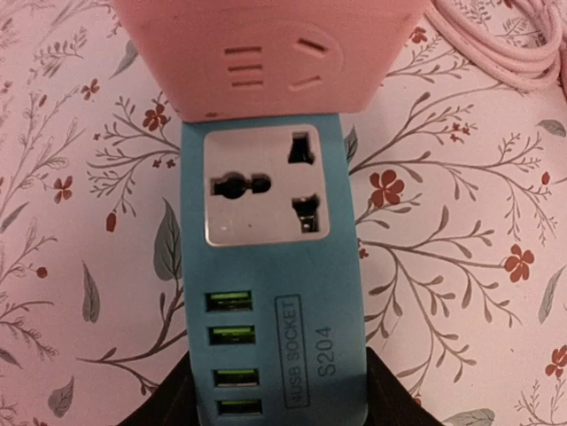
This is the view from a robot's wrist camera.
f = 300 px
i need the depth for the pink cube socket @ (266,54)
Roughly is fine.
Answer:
About 2 in.
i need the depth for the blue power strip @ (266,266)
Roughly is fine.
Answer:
About 3 in.
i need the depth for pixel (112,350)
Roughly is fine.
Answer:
About 4 in.
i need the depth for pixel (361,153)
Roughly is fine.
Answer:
About 5 in.
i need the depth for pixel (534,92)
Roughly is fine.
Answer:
About 5 in.
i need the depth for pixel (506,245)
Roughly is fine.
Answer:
About 4 in.
